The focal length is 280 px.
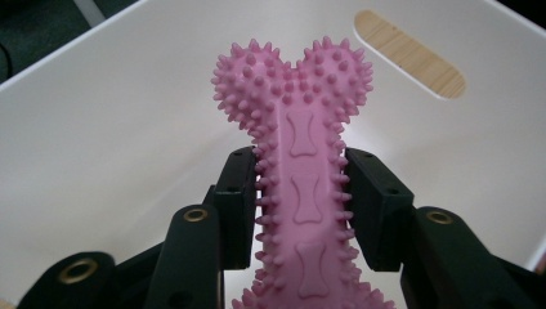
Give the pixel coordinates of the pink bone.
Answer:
(303,193)

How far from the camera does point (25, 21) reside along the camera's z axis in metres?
1.229

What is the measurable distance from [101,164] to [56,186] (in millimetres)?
26

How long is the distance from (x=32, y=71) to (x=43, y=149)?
0.044 metres

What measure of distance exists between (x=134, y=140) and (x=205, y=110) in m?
0.056

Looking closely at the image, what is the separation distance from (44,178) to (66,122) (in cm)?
3.7

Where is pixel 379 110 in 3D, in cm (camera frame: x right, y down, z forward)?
(8.5, -3.6, 22.4)

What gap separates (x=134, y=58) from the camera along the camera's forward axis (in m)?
0.148

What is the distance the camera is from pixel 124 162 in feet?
0.626

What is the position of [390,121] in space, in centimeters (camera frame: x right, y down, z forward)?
(9.4, -2.6, 22.2)

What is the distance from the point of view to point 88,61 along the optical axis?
0.432 ft

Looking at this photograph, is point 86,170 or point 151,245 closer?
point 86,170

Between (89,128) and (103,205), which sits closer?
(89,128)

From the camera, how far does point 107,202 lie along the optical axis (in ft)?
0.661

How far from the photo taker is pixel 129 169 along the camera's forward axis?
0.198 metres

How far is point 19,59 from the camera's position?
115.2 cm

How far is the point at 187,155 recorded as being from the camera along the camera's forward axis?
23.4 cm

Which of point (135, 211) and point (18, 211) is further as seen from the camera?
point (135, 211)
